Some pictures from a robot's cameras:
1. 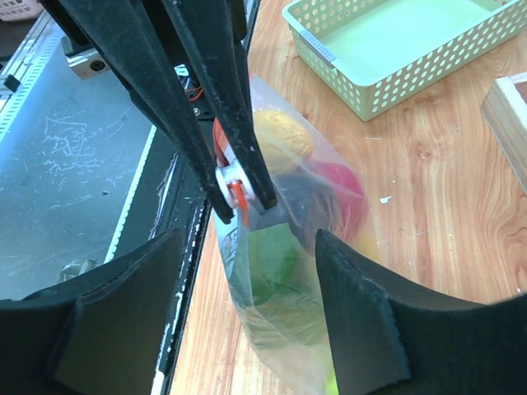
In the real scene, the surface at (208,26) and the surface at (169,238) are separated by 0.080 metres, point to point.
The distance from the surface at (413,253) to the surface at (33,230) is 0.547 metres.
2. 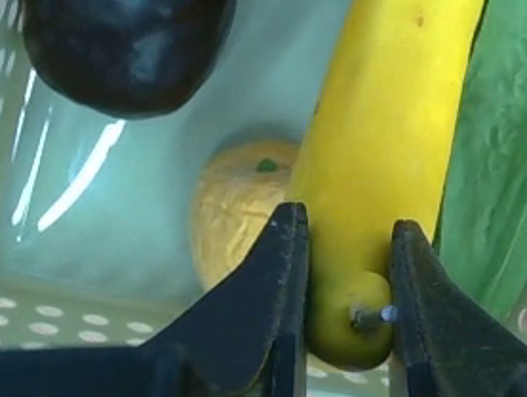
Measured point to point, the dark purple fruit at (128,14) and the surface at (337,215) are 0.105 metres apart.
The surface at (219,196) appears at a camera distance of 0.239 metres.
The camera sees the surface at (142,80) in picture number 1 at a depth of 0.091 metres.
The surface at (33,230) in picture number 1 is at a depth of 0.497 metres.
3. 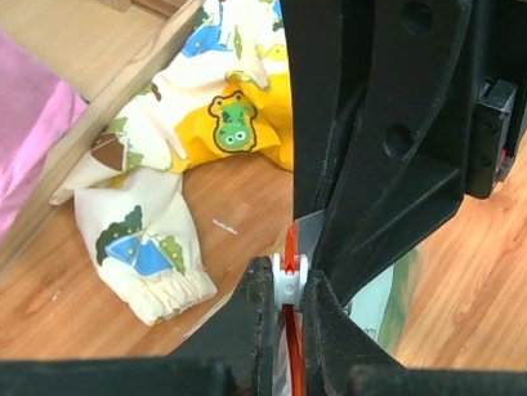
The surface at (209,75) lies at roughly 0.490 metres from the camera.
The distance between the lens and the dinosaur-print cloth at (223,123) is 0.479 metres.
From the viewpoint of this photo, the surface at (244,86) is 0.474 metres away.
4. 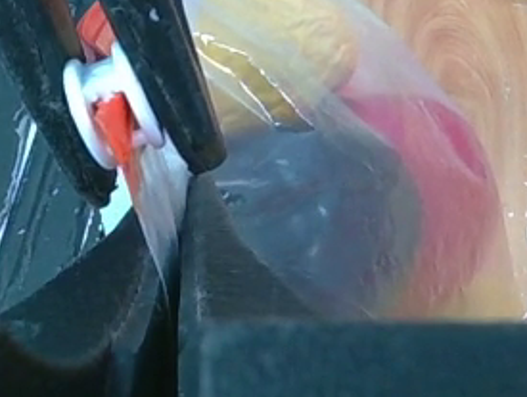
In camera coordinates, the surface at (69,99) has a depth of 0.094 metres.
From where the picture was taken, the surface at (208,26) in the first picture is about 0.087 metres away.
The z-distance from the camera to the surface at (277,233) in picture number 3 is 0.479 metres.
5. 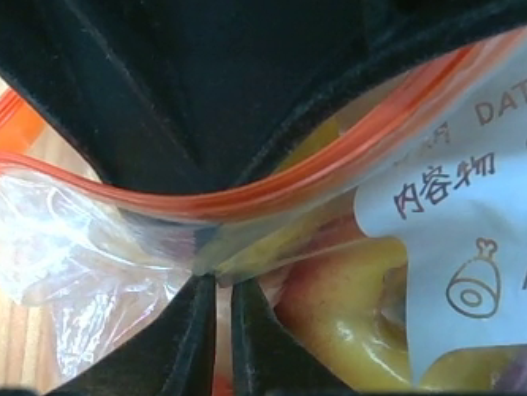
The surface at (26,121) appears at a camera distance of 0.147 metres.
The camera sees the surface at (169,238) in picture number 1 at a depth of 0.129 metres.
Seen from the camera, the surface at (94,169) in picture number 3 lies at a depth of 0.447 metres.
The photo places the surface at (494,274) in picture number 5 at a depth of 0.101 metres.
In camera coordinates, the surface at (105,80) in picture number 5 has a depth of 0.102 metres.
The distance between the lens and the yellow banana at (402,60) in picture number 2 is 0.157 metres.
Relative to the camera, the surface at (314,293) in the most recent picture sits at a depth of 0.141 metres.
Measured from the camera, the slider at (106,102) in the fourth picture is 0.093 metres away.
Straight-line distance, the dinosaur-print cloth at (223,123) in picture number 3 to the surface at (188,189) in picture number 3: 0.073 metres.
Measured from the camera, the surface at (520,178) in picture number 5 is 0.090 metres away.
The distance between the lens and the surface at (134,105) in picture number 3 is 0.483 metres.
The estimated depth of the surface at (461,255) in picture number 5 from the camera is 0.106 metres.
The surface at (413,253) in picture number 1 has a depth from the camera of 0.358 metres.
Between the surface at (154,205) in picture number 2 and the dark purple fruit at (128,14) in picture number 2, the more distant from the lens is the surface at (154,205) in picture number 2.
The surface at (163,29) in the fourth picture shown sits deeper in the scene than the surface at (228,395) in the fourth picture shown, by 0.059 metres.
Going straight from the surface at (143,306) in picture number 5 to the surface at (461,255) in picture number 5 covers 0.103 metres.
